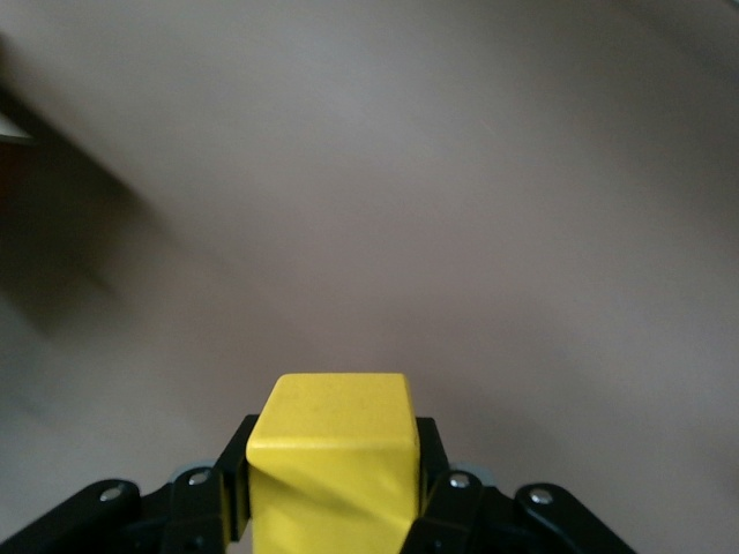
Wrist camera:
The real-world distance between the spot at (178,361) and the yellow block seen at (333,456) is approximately 34.1 cm.
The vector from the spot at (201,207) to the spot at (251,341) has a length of 12.7 cm.
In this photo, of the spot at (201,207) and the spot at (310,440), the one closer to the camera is the spot at (310,440).
